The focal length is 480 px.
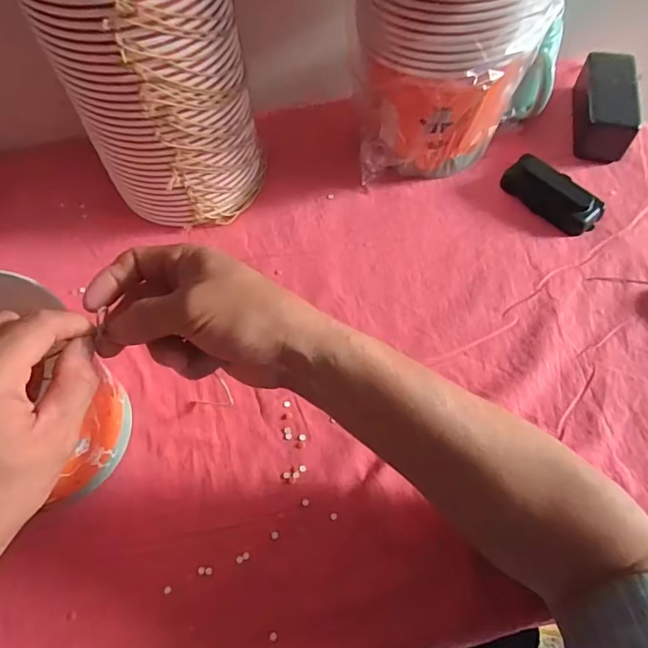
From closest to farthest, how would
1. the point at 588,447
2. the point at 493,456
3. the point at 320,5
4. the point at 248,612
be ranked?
1. the point at 493,456
2. the point at 248,612
3. the point at 588,447
4. the point at 320,5

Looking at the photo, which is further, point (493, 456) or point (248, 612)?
point (248, 612)

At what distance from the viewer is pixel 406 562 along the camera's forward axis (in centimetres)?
37.0

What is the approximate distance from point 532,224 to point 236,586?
17.84 inches

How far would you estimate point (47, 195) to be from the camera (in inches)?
21.60

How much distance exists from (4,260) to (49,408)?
32.9cm

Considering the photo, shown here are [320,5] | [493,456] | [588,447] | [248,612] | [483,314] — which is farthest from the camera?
[320,5]

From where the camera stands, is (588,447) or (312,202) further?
(312,202)

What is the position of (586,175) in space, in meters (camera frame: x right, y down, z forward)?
(0.300, -0.169, 0.553)

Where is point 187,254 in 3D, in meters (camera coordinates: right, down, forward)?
(-0.086, -0.043, 0.302)

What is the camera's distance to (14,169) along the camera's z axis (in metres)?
0.56

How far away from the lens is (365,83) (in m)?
0.50

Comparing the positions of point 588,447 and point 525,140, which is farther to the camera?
point 525,140

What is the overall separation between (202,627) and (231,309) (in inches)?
9.82

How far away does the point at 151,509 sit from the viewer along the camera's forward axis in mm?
388

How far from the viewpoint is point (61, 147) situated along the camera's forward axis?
0.57 meters

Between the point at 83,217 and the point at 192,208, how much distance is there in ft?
0.44

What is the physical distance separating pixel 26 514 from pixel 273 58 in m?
0.53

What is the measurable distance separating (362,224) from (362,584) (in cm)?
34.8

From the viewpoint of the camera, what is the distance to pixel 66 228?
53.2cm

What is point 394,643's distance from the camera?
351 mm

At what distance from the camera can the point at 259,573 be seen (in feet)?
1.20

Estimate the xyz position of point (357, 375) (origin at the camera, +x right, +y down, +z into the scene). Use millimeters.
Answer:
(20, 31, 289)
